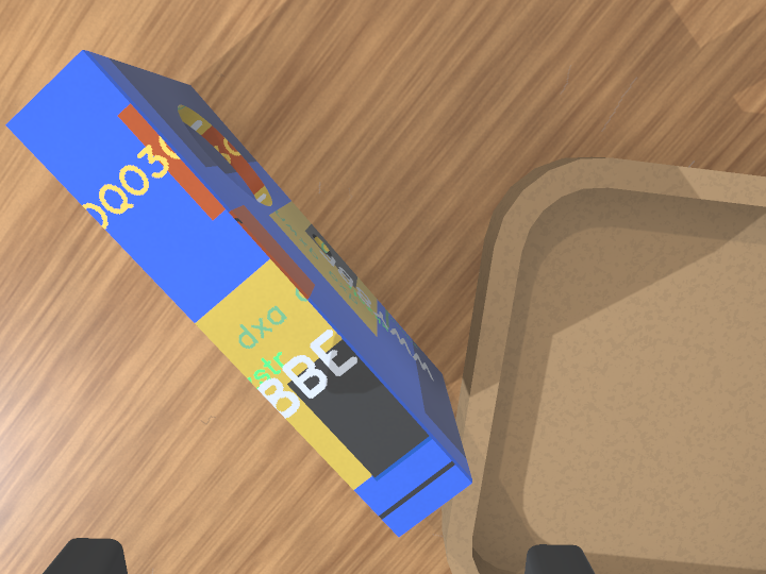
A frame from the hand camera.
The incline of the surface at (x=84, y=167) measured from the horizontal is 0°.
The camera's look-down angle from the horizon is 77°.
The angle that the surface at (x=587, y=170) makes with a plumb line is 90°.
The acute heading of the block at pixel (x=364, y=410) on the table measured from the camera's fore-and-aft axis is 38°.
